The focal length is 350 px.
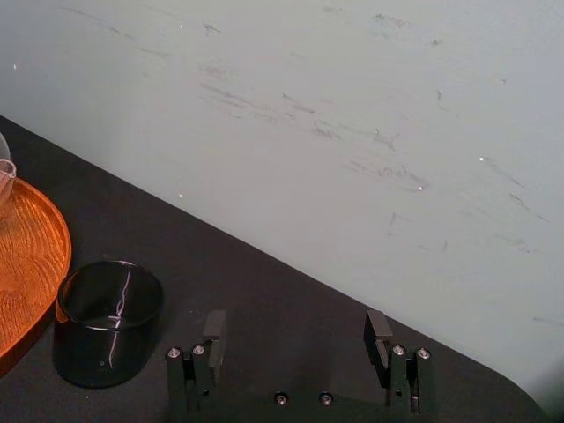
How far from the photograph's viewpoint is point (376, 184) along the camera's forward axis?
378mm

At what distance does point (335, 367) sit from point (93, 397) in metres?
0.198

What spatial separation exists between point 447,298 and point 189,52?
408mm

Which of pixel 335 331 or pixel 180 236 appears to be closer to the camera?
pixel 335 331

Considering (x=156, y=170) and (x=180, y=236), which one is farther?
(x=156, y=170)

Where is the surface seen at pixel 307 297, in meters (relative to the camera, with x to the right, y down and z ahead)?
(0.027, 0.092, 0.395)

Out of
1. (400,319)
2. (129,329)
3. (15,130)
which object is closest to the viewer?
(129,329)

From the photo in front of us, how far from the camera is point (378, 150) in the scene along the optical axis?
365 millimetres

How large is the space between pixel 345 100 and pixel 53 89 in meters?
0.397

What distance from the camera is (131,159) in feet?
1.519

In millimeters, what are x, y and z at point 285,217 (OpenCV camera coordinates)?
(1, 0, 425)

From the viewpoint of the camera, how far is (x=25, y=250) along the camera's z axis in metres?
0.304

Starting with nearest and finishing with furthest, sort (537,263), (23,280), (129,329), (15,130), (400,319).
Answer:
(129,329) → (23,280) → (537,263) → (400,319) → (15,130)

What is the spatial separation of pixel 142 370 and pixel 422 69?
1.158 feet

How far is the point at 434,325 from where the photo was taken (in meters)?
0.414

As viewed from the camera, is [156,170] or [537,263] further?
[156,170]

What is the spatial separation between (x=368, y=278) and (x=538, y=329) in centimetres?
19.0

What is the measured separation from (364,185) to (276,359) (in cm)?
20.2

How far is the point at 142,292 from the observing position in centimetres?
26.3

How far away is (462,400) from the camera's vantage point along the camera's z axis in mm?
340

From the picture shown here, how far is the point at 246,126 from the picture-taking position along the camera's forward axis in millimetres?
400

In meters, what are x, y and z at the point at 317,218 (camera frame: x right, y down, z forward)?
(0.040, 0.003, 0.413)

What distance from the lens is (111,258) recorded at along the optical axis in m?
0.338
